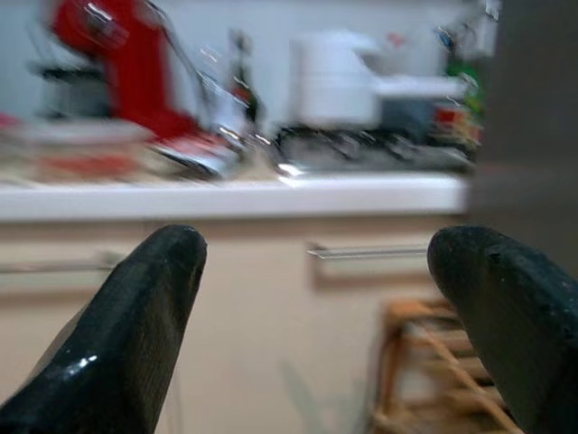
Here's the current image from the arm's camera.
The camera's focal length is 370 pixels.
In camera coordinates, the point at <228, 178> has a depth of 449mm.
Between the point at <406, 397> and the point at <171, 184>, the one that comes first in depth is the point at <171, 184>.
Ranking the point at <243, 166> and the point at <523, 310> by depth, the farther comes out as the point at <243, 166>.
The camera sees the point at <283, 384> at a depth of 542mm.
